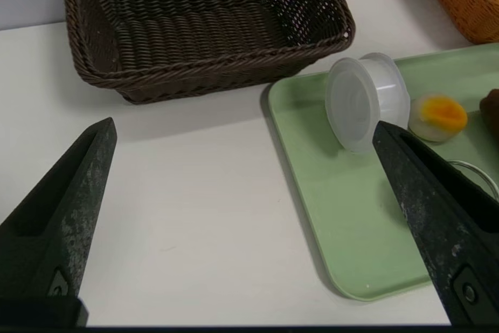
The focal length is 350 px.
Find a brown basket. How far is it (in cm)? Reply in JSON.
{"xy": [199, 19], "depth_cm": 48.9}
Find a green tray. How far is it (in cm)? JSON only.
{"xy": [374, 263], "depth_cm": 35.8}
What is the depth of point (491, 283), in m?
0.07
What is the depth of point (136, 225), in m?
0.37
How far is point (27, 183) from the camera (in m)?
0.39
